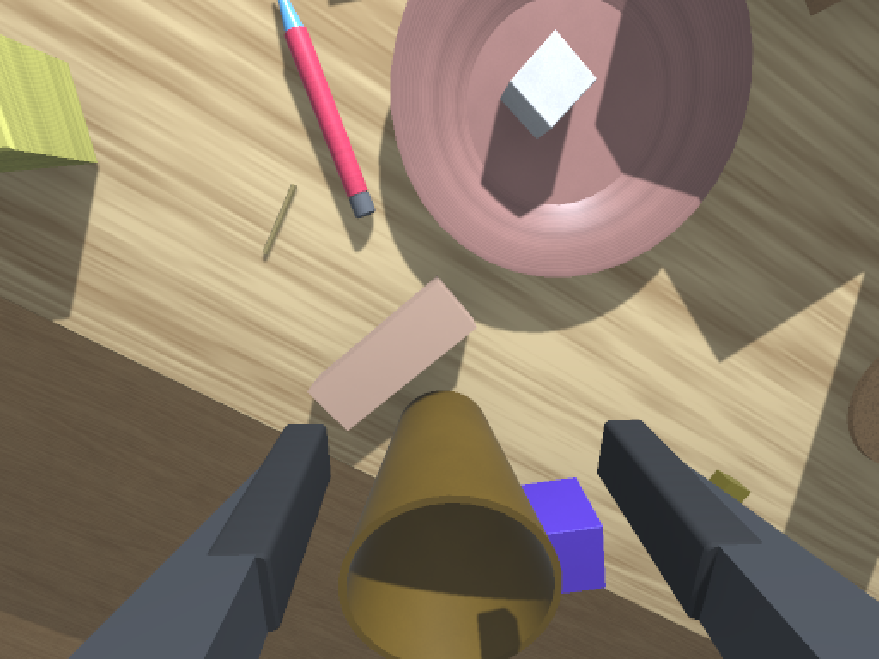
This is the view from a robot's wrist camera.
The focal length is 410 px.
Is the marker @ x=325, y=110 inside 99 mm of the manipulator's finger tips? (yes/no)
no
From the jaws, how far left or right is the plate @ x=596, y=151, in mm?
81 to the right
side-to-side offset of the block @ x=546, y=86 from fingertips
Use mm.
45 to the right
